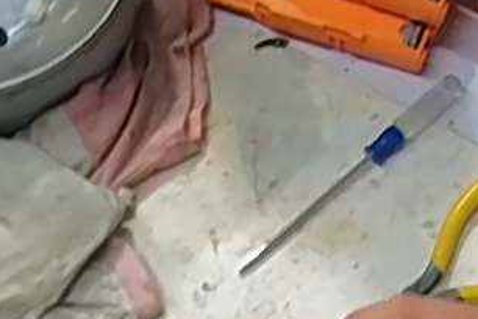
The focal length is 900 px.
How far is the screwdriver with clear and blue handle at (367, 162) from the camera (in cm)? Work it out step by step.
Edges: (238, 272), (461, 80)
Real size ≈ 12.6 cm
Size in pixels = sqrt((461 - 238)^2 + (272 - 80)^2) = 294 px
Distance from the camera = focal length * real size / size in pixels = 900 * 12.6 / 294 = 38.6 cm
